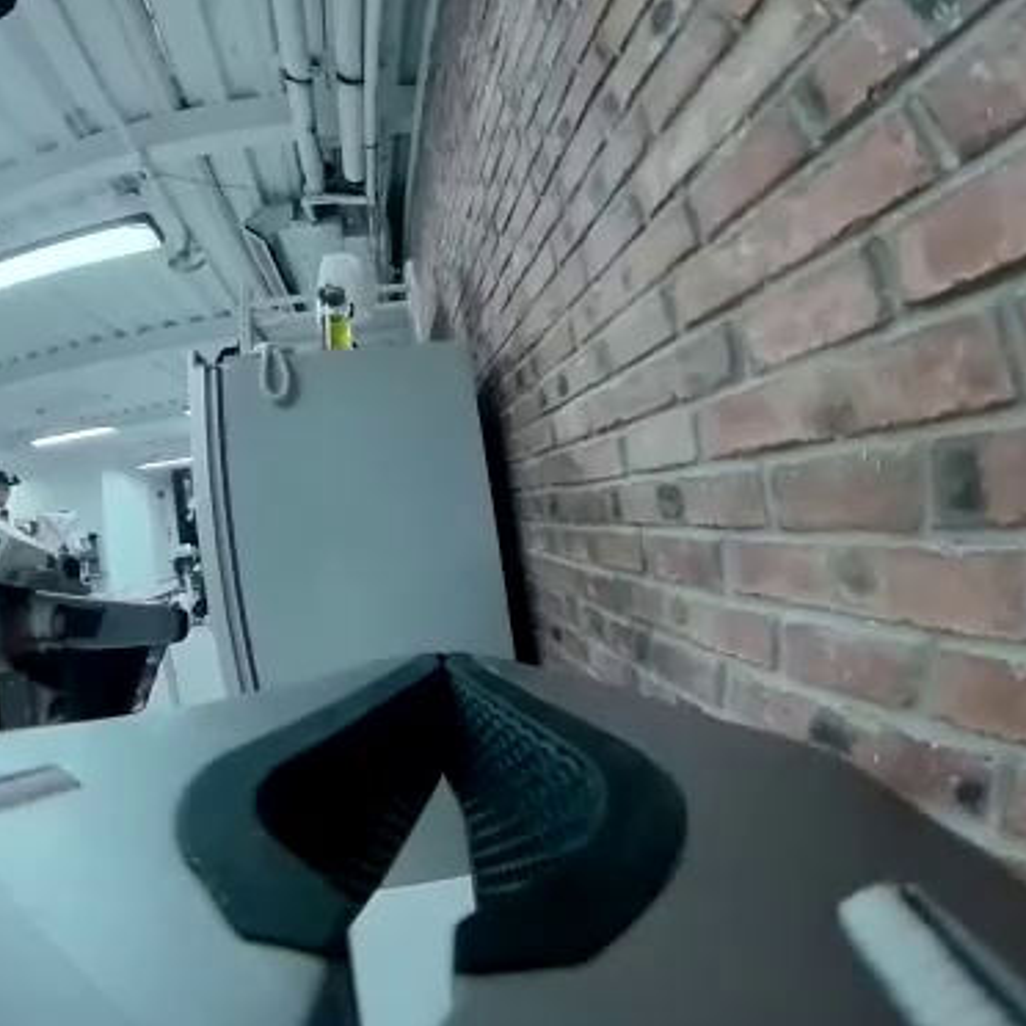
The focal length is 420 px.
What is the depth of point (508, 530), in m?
0.95
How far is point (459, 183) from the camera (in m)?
0.94
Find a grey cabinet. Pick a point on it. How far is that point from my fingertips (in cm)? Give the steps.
Where the fingertips would meet: pixel (430, 653), depth ≈ 10.7 cm
Grey cabinet: pixel (357, 500), depth ≈ 74.9 cm
Forward = object depth - fingertip depth = 74.9 - 10.7 = 64.2 cm
Right of the fingertips ≈ -17.3 cm
Down from the fingertips ≈ 2.7 cm
Straight-line distance = √(forward² + right² + down²) = √(64.2² + (-17.3)² + 2.7²) = 66.5 cm
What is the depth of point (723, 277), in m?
0.28
